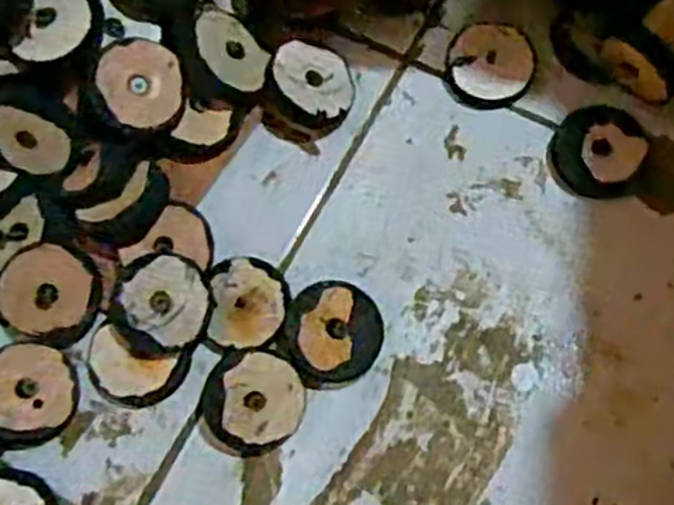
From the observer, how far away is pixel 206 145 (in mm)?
490

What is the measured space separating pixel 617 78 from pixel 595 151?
4.6 cm

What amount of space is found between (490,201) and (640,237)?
0.273ft

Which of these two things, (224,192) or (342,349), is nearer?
(342,349)

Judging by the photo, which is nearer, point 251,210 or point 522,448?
point 522,448

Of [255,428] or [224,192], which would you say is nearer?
[255,428]

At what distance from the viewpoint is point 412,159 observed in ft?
1.653

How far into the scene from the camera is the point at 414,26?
524mm

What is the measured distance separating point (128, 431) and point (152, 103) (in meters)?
0.169

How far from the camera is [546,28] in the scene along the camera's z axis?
1.646ft

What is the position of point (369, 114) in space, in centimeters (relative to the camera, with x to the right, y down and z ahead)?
(1.9, -7.9, 51.3)

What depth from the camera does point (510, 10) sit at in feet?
1.667

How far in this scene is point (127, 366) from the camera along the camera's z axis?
47.2 centimetres

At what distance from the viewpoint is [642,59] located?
49.0cm

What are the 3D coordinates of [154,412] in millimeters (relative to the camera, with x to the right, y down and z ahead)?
(-94, 83, 471)

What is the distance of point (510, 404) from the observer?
462 millimetres

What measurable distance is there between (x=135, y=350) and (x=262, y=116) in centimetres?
15.0

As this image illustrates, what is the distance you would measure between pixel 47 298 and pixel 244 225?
109 millimetres

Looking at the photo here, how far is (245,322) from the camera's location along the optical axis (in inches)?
18.61

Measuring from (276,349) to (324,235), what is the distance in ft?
0.227

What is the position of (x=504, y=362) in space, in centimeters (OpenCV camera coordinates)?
(8.8, 5.7, 46.8)
